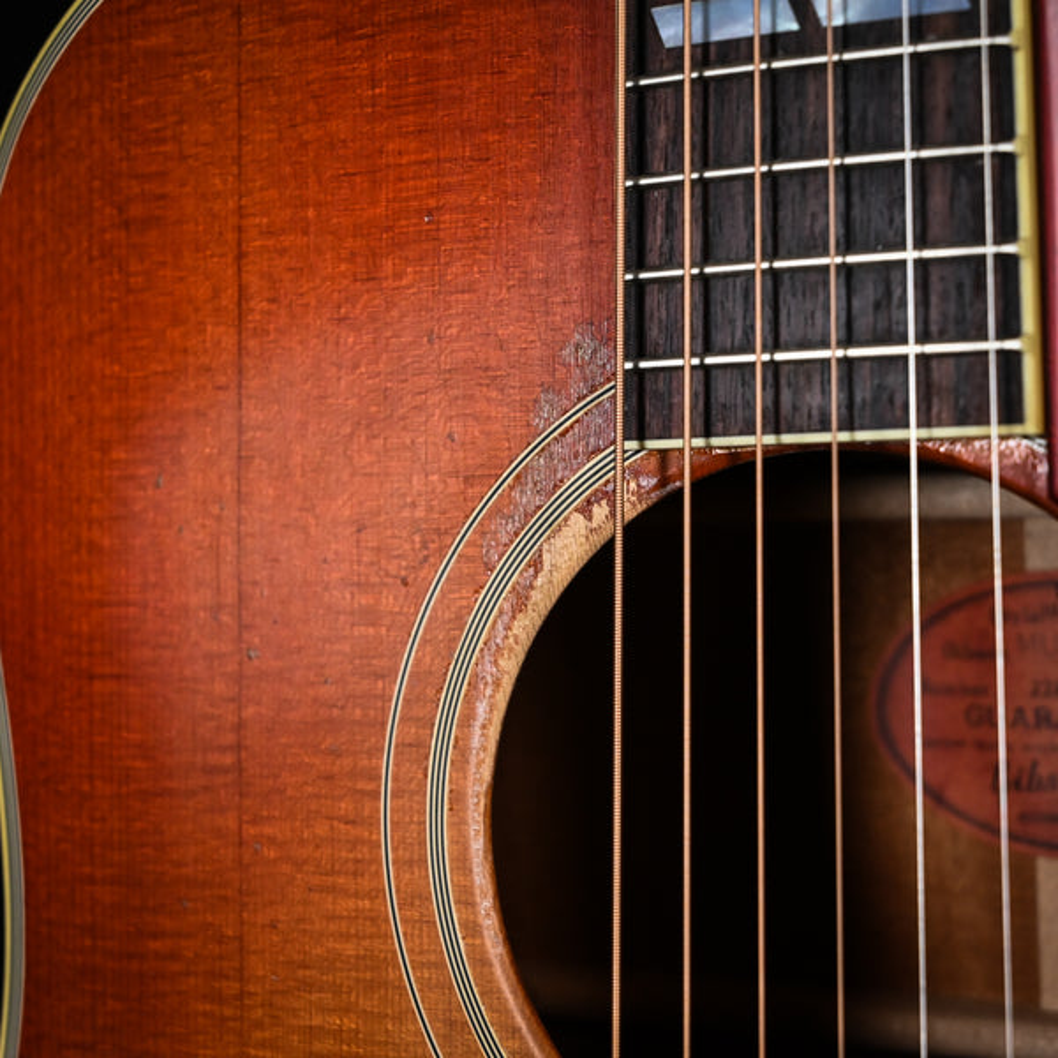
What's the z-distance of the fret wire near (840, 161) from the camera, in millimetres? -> 259 millimetres.
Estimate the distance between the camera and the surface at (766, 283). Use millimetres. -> 263 millimetres.
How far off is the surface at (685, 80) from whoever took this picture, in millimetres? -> 265 millimetres.
